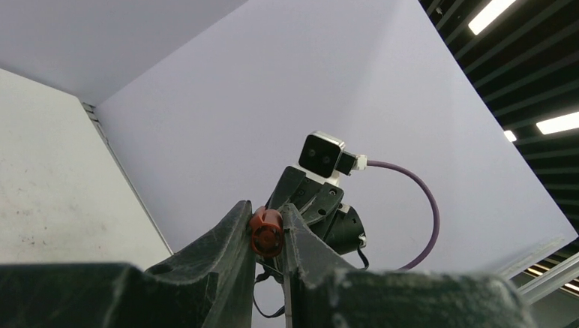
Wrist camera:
The real-world distance between the spot at column 472, row 130 and the spot at column 452, row 213 is approximately 23.3 centimetres.
From the spot at column 130, row 163 to the spot at column 267, row 166 it is 39.7 centimetres.
From the lens, the spot at column 452, row 213 is about 86.4 centimetres away.
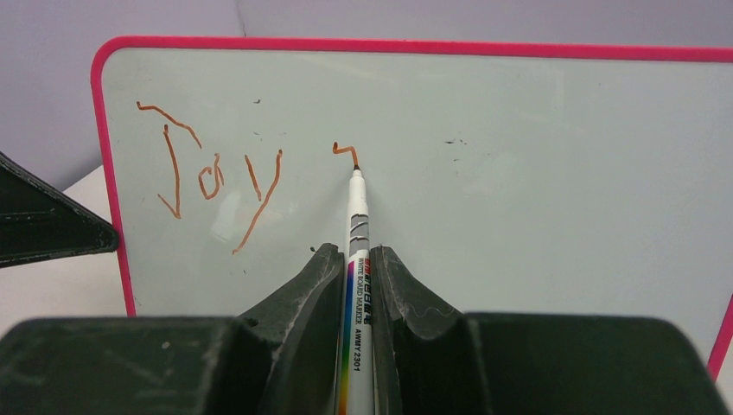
The real-world distance between the spot at column 485, row 394 and the spot at column 707, row 51 is approximately 21.5 centimetres.
From the spot at column 484, row 143 to the spot at column 665, row 242 it is 11.3 centimetres.
From the lens, the spot at column 484, row 143 is about 19.4 centimetres away.
